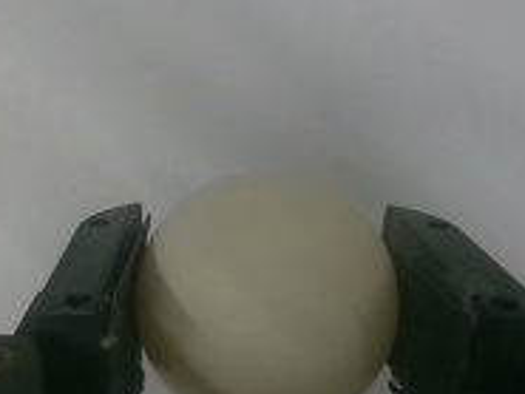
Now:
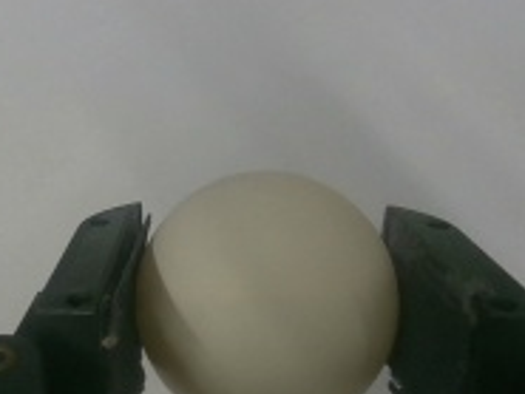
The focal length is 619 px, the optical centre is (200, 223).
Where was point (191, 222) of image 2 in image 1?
moved
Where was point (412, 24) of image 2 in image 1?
out of view
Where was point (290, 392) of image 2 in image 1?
moved
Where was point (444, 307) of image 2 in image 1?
on the gripper
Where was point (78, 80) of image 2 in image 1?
out of view
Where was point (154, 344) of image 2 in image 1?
on the gripper
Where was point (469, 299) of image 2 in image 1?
on the gripper
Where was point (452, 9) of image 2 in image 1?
out of view
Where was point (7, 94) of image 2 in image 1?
out of view
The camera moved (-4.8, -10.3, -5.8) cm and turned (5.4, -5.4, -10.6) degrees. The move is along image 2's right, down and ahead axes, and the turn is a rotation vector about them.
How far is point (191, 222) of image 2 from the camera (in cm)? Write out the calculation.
In image 1: it moved, so can't triangulate
Depth by eye ≈ 9.3 cm
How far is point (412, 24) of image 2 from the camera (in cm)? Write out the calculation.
In image 1: out of view, so can't triangulate
Depth by eye ≈ 28.1 cm
